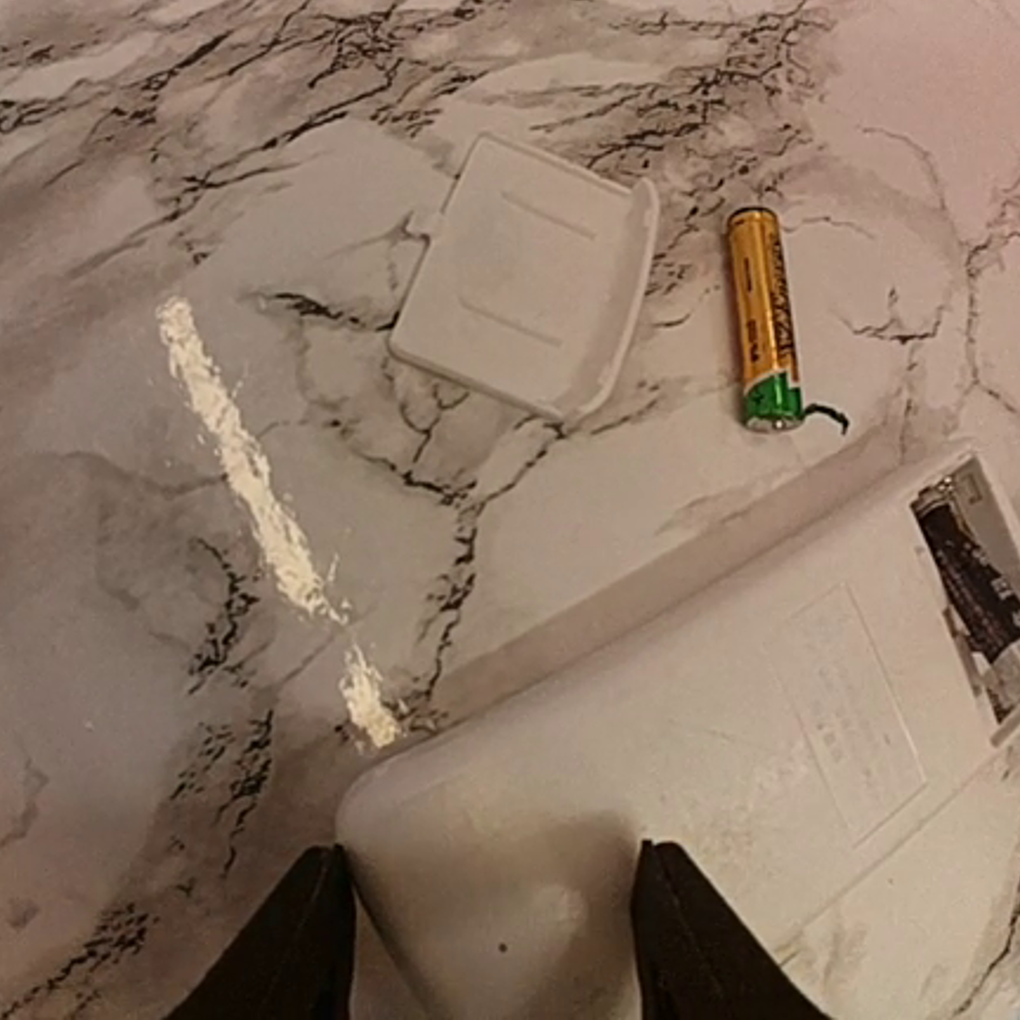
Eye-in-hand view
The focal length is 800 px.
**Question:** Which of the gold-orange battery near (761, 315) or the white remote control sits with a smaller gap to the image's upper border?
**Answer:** the gold-orange battery

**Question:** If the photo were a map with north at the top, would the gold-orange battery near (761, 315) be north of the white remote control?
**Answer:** yes

